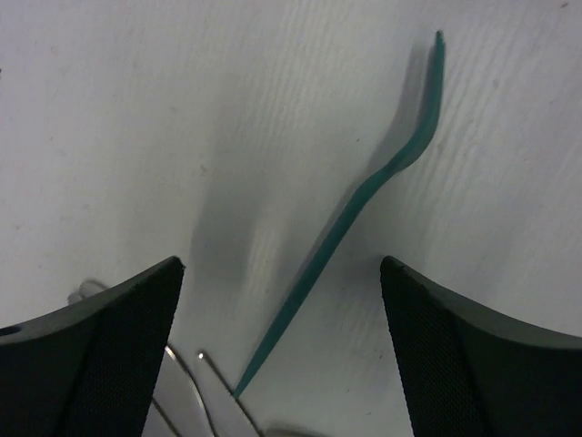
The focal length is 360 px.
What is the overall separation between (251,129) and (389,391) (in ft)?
0.44

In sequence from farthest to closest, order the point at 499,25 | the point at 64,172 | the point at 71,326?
the point at 64,172 → the point at 499,25 → the point at 71,326

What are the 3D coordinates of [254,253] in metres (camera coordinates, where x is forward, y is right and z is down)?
(0.157, -0.019, 0.014)

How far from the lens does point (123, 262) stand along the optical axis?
16.5 centimetres

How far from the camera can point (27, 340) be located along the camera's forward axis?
0.06m

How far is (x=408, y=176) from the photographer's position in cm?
14.2

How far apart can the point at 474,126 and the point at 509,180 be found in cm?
2.6

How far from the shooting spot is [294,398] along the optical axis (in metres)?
0.17

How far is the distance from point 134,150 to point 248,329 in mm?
95

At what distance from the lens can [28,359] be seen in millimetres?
64

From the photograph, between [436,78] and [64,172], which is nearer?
[436,78]

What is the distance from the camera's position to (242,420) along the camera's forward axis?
17.8 cm

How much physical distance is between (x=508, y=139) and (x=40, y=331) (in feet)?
0.52

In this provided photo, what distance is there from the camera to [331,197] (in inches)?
5.79

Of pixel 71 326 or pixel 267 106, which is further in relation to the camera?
pixel 267 106

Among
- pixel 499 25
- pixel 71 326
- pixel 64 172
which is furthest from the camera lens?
pixel 64 172

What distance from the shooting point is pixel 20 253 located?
17.0 centimetres

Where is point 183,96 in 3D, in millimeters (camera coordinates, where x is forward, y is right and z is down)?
(144, -46, -51)

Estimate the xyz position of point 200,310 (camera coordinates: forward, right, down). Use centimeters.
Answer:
(16.7, -4.6, 4.2)

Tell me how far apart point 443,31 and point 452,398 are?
121mm

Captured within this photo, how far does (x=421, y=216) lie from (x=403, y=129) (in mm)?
36

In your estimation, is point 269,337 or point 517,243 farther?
point 269,337

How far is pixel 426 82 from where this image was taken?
0.434ft
